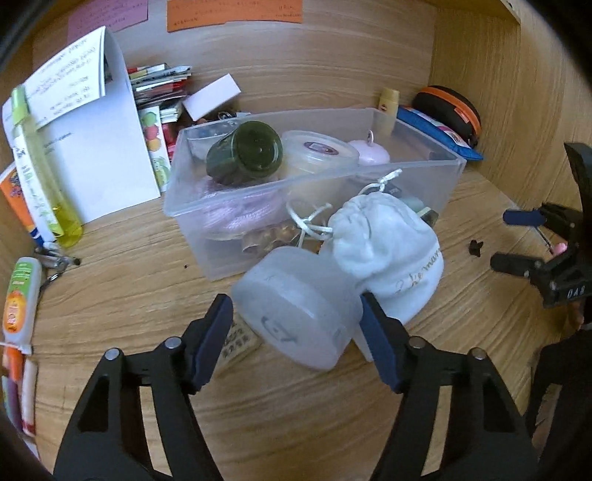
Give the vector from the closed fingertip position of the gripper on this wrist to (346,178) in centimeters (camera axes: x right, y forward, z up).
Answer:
(3.2, 0.6, 7.3)

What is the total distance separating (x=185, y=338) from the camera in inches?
2.92

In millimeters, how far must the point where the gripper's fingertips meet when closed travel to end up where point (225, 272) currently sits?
62

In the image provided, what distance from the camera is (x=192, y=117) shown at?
0.237 meters

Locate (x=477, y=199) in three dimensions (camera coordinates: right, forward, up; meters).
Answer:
(0.280, 0.265, 0.061)

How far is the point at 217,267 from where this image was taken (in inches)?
6.11

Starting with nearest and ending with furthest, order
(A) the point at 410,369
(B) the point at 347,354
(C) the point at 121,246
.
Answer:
(A) the point at 410,369, (B) the point at 347,354, (C) the point at 121,246

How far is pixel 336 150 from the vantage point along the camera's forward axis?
0.576ft

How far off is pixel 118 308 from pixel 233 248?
0.114 metres

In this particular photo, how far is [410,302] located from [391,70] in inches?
18.18

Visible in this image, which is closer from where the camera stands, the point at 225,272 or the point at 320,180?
the point at 320,180

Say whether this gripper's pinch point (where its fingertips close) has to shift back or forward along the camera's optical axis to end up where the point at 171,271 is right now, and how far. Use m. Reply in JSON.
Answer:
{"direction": "forward", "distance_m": 0.037}

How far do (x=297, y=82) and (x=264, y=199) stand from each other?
1.014 ft

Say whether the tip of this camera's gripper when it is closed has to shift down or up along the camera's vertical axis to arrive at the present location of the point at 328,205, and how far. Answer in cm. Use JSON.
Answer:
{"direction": "up", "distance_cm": 5.7}

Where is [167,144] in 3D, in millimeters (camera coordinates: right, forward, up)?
(-152, 220, 112)

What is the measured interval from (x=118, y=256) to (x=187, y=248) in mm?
81

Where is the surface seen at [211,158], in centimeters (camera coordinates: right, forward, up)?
(-5.9, 14.3, 5.6)

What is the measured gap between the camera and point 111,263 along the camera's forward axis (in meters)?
0.167

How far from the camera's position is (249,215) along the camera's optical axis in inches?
5.18

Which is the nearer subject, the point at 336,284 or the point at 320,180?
the point at 336,284

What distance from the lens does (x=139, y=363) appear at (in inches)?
2.36

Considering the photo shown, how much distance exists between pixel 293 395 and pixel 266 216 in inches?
4.30

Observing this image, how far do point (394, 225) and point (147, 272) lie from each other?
0.624ft

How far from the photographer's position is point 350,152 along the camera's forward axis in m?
0.177

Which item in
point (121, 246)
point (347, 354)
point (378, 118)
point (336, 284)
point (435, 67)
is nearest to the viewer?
point (336, 284)

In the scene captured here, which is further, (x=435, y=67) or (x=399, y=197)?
(x=435, y=67)

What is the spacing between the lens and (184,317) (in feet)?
0.460
